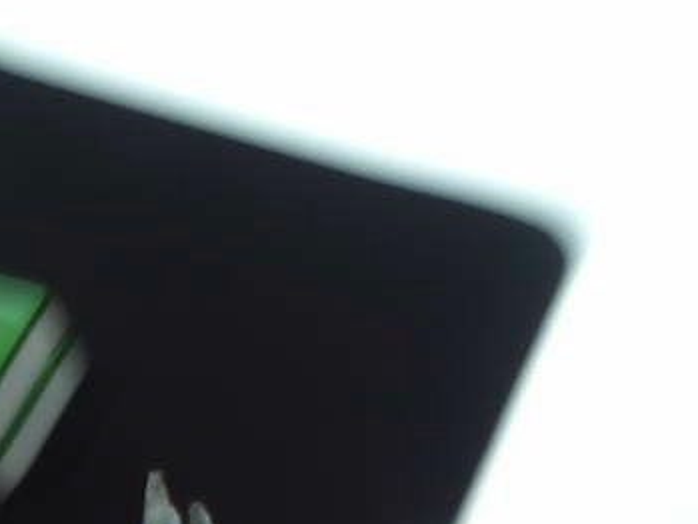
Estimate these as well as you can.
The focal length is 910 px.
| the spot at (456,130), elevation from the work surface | 0 mm |
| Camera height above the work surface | 269 mm |
